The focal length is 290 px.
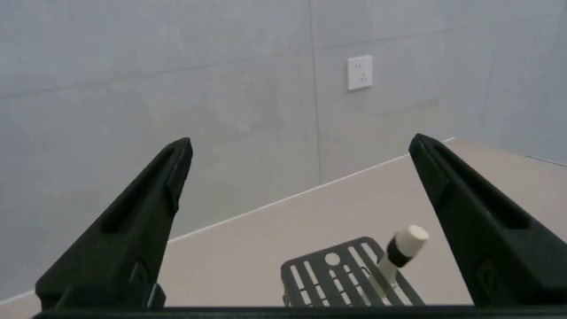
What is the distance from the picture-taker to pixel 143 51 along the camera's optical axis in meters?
0.56

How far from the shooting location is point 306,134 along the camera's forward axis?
0.80 meters

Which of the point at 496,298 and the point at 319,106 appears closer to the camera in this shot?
the point at 496,298

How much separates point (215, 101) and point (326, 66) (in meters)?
0.31

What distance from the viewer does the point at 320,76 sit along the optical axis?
767mm

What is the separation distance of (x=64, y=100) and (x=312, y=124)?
552 mm

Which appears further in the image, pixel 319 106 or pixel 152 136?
pixel 319 106

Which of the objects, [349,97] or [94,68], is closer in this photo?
[94,68]

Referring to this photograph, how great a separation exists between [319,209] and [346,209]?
7.2 cm

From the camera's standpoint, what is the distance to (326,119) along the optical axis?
820 millimetres

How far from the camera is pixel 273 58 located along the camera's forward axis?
0.69m

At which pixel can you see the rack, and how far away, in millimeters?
(337,276), 299 millimeters

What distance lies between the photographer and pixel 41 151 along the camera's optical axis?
1.707 feet

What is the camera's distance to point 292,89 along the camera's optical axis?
73.9 centimetres

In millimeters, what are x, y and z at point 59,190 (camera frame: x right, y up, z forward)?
(-426, -51, 550)

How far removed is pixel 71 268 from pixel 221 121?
0.62 metres

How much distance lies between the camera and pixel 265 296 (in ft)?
1.75

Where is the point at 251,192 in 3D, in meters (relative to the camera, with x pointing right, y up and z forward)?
(-0.084, -0.076, 0.765)
